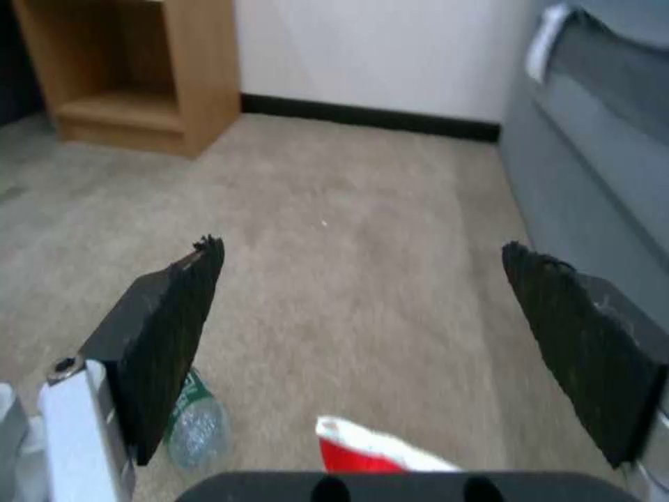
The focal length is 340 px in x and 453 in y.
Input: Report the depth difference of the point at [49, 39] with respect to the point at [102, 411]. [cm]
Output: Approximately 79.8 centimetres
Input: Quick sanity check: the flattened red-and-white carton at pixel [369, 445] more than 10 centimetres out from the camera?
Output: Yes
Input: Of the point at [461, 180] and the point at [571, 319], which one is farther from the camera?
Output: The point at [461, 180]
